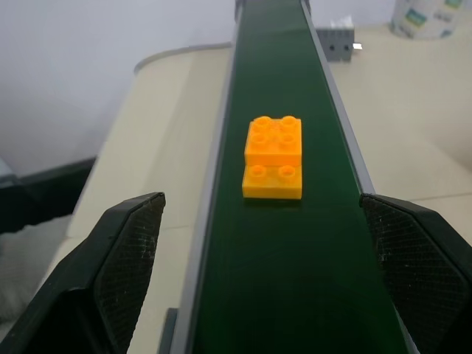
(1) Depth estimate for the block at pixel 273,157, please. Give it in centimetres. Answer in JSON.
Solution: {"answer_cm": 14.5}
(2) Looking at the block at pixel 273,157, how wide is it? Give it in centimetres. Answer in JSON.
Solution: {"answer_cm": 2.8}
